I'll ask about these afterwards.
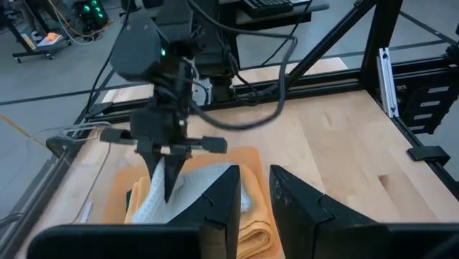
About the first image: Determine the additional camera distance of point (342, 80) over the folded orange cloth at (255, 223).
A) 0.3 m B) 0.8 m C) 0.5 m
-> A
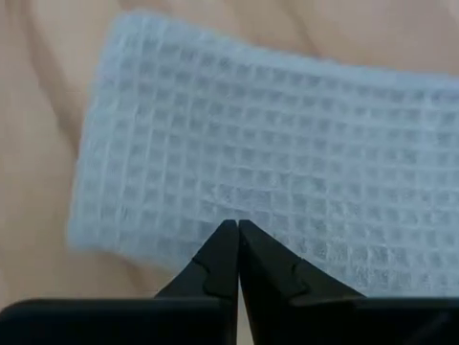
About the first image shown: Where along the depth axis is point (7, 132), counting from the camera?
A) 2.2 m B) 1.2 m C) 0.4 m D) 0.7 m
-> A
